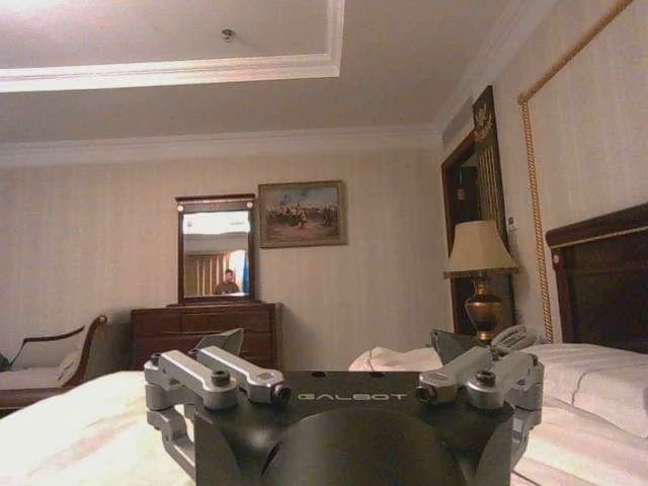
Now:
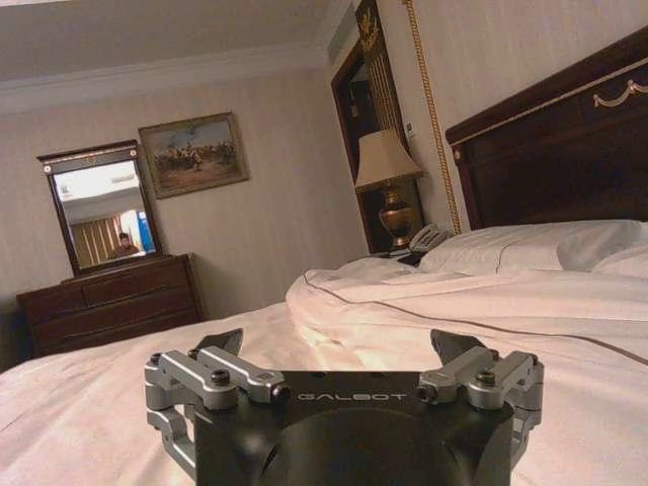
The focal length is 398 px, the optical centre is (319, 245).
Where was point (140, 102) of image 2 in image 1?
[265, 163]
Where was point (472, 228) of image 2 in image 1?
[564, 340]
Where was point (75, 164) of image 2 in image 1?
[202, 207]
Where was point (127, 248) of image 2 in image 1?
[229, 285]
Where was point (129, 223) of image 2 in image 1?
[236, 262]
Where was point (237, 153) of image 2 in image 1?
[339, 218]
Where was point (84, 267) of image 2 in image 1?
[188, 296]
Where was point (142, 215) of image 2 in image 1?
[247, 258]
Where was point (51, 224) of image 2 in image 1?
[171, 254]
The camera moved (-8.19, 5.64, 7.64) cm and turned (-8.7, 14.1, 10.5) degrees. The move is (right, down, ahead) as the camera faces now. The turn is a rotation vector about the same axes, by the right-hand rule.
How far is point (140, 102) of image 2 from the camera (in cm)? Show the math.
Match in image 1: (265, 163)
Lens distortion: small
Without the rotation = (265, 163) rotated by (8.7, -14.1, -10.5) degrees = (133, 111)
Disparity in y = 111 - 102 = 9 px, too small to triangulate
Depth by eye ≈ 319.1 cm
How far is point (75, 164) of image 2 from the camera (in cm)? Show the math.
Match in image 1: (202, 207)
Lens distortion: small
Without the rotation = (202, 207) rotated by (8.7, -14.1, -10.5) degrees = (69, 172)
Disparity in y = 172 - 164 = 8 px, too small to triangulate
Depth by eye ≈ 304.7 cm
